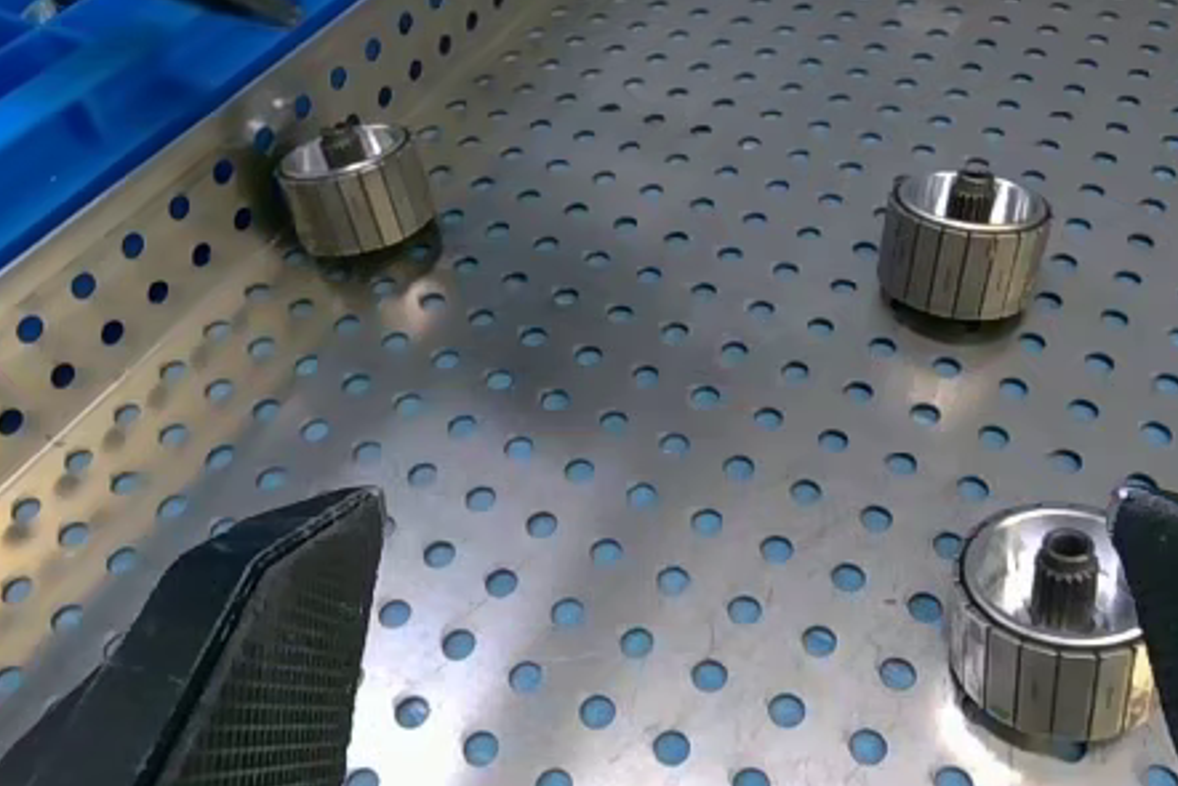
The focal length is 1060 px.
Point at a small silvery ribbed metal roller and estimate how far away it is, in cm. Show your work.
Pixel: (966, 230)
Edges: (886, 220), (1041, 259)
Apparent size = √((1041 − 886)² + (259 − 220)²) = 160 px
Real size ≈ 3.5 cm
Distance = focal length × real size ÷ apparent size = 1060 × 3.5 ÷ 160 = 23.2 cm
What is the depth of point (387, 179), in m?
0.263
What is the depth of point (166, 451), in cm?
23.8
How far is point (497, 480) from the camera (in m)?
0.227
